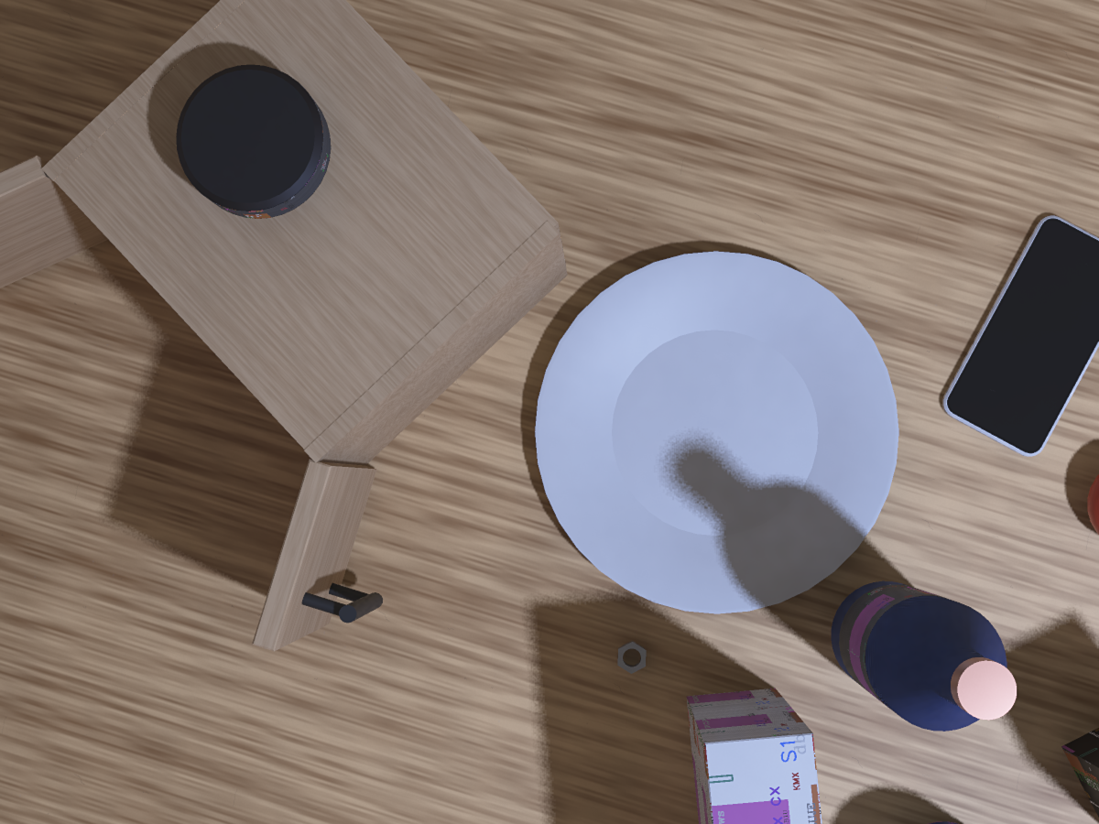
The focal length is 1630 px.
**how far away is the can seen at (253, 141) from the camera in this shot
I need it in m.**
0.932 meters

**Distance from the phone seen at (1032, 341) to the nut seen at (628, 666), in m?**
0.359 meters

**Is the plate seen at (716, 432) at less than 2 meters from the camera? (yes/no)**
yes

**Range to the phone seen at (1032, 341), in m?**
1.129 meters

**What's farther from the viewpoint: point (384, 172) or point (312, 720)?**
point (312, 720)

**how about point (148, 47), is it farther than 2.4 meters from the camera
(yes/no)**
no

